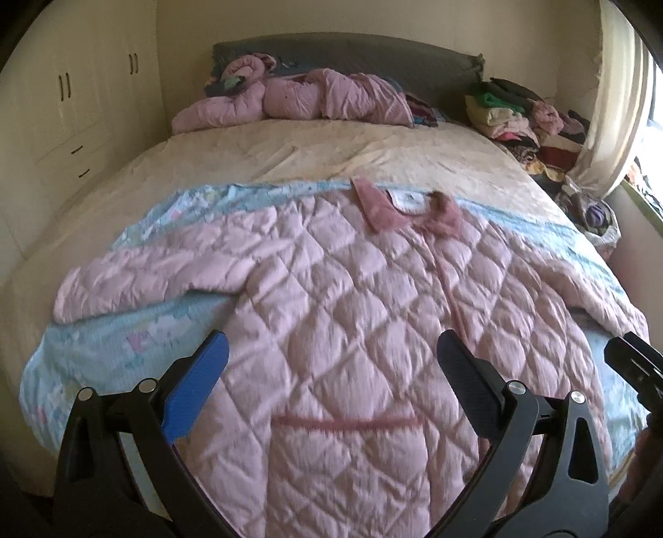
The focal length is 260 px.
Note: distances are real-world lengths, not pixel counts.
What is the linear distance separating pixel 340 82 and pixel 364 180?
92.2cm

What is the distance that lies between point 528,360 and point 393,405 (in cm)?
19.3

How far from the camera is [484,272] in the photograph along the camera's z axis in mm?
373

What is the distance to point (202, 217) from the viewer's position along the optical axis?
0.498m

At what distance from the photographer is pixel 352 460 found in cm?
17.2

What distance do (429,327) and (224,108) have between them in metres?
1.416

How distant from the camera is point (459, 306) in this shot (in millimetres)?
315

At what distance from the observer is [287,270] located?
1.161 ft

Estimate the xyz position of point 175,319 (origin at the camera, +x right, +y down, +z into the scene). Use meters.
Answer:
(-0.222, 0.079, 0.310)

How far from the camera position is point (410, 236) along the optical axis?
42.4 centimetres

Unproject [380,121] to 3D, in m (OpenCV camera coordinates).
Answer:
(0.254, -0.734, 1.157)

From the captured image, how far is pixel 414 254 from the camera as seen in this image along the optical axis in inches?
15.52

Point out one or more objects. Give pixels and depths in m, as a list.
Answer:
- cream bedsheet (311, 153): 0.788 m
- large pink quilted coat (332, 290): 0.333 m
- light blue patterned blanket (124, 344): 0.267 m

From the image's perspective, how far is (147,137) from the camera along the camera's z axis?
175.8 cm

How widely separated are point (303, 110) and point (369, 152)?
24.01 inches

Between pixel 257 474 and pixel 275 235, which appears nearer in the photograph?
pixel 257 474

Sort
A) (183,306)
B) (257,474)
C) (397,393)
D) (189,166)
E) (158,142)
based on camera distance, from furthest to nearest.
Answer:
(158,142) > (189,166) > (183,306) > (397,393) > (257,474)

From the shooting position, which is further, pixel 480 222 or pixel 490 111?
pixel 490 111
